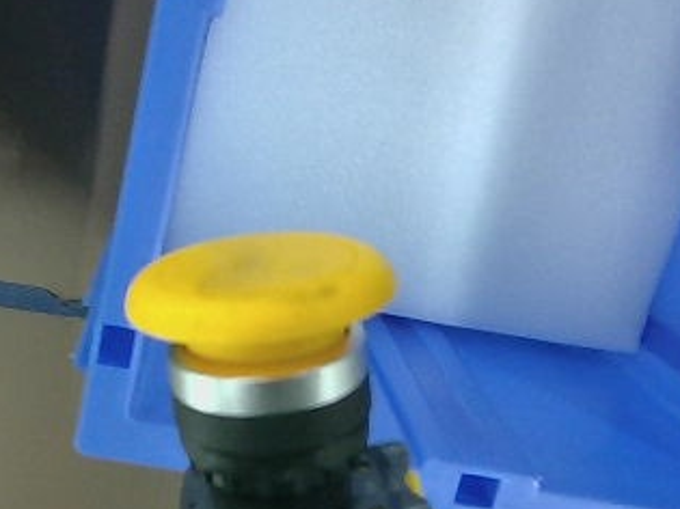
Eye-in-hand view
Operator: Find out if the yellow button at <266, 294> is farther than 6 centimetres from the camera
Robot: Yes
Operator: Find out if the point at <555, 425> is farther than 61 centimetres from the camera
Robot: No
Operator: Find out if the point at <672, 216> is farther than 50 centimetres from the camera
Robot: No
